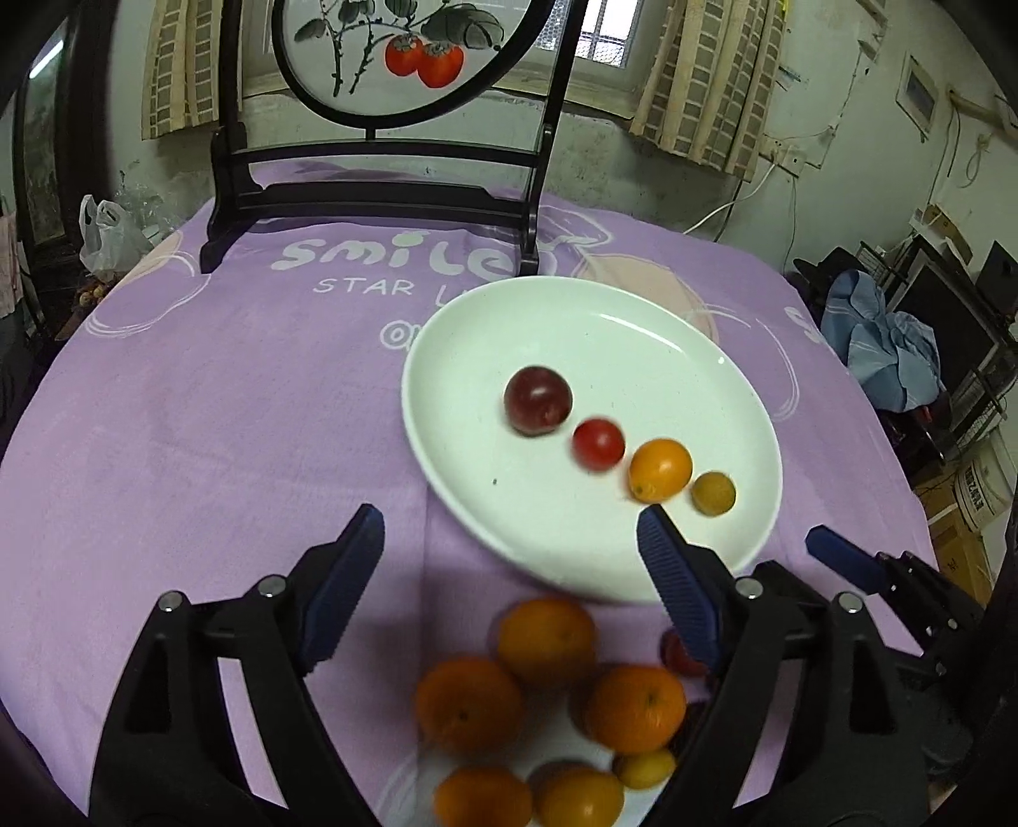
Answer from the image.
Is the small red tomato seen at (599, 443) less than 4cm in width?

yes

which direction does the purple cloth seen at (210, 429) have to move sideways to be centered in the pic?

right

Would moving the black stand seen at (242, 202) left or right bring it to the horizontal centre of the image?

right

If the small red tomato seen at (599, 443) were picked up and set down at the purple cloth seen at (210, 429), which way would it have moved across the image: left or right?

left

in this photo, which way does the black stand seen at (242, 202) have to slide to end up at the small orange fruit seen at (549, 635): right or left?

right

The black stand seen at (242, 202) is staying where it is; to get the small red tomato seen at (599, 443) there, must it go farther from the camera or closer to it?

farther

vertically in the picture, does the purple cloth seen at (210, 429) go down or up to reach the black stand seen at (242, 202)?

up

